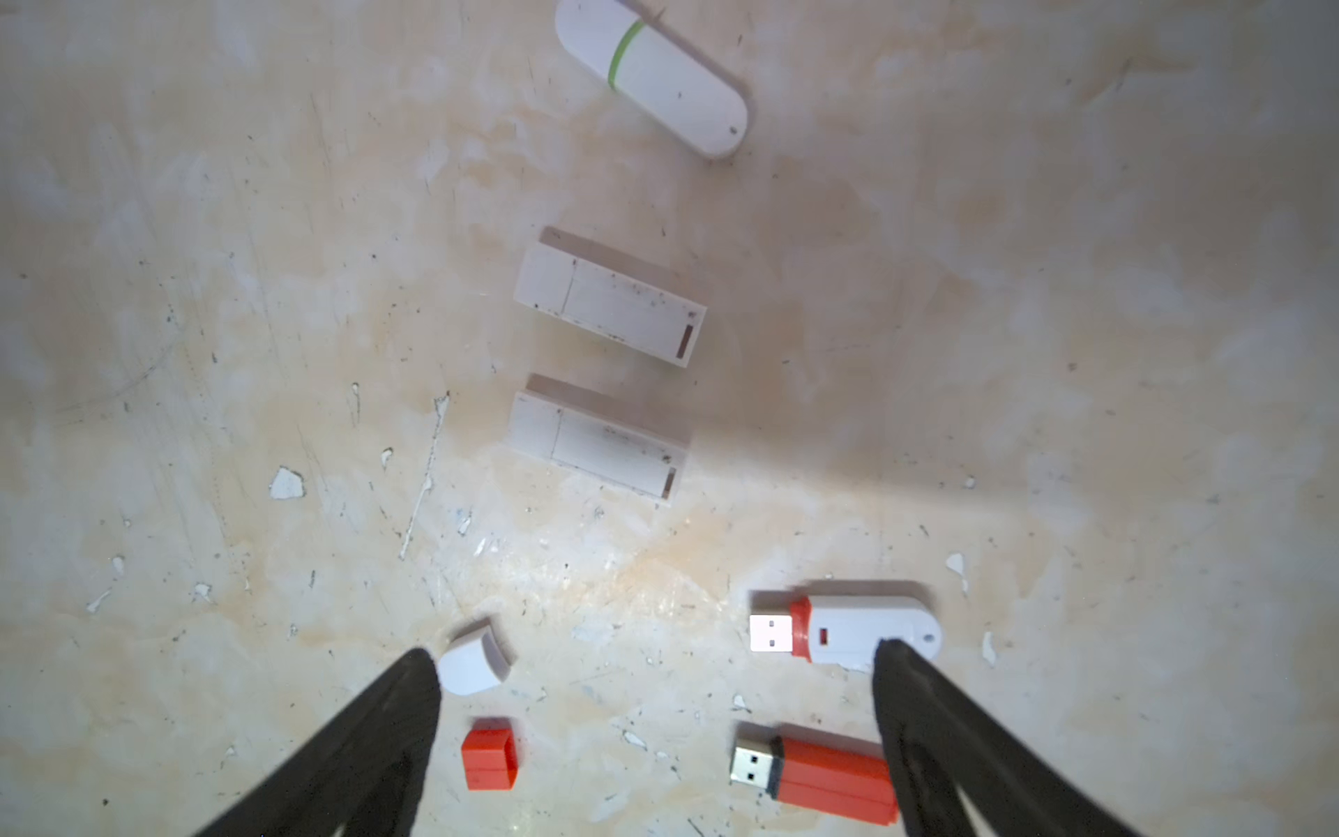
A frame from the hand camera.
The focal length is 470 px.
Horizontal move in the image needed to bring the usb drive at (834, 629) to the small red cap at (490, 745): left.
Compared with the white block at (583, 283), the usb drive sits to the right in the photo.
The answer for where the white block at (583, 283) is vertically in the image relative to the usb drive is up.
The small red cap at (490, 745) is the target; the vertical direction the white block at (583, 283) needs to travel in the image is down.
